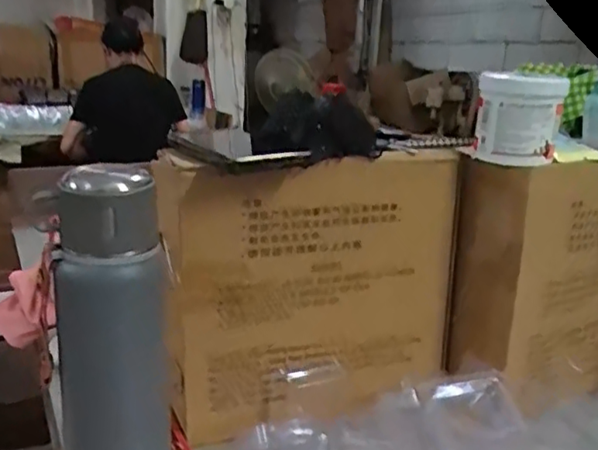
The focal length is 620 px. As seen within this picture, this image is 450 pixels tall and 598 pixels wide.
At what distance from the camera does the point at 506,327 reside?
0.61 meters

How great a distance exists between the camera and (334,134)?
0.56 metres

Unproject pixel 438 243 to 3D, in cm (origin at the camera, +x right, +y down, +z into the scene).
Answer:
(14.2, 1.9, 63.0)

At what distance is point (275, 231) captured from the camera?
564 millimetres

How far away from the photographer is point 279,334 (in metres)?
0.59

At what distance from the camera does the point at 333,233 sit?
1.907 feet

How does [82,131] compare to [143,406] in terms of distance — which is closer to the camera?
[143,406]

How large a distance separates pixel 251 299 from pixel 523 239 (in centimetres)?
26.2

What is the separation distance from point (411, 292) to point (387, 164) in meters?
0.14

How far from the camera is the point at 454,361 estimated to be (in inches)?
26.08

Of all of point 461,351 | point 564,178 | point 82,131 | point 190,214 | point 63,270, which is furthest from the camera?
point 82,131

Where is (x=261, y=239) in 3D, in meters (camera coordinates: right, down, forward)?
(-0.034, 0.013, 0.563)

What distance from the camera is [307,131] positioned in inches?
22.25

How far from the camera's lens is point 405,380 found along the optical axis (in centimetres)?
65.9

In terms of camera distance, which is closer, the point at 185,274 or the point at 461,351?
the point at 185,274

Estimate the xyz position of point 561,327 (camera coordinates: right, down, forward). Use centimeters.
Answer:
(27.7, 10.9, 65.4)

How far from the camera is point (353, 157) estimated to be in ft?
1.88

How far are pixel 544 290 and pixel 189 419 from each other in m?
0.37

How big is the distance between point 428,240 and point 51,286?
0.36 metres

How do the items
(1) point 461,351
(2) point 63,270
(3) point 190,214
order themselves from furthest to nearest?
1. (1) point 461,351
2. (3) point 190,214
3. (2) point 63,270

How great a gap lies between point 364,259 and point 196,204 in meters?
0.18

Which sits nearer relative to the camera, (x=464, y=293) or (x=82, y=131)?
(x=464, y=293)

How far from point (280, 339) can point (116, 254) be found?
21.2cm
